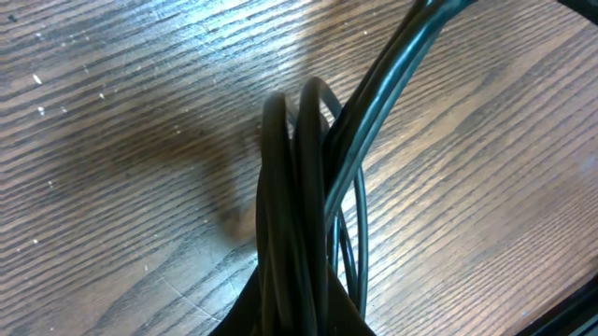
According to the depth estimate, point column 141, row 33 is 11.1 centimeters from the camera.
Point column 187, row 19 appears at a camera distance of 11.4 centimeters.
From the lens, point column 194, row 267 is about 14.0 centimeters away.
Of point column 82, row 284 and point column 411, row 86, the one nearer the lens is point column 82, row 284.
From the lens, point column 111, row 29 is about 10.8 centimeters away.
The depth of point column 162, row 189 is 12.7 centimeters.
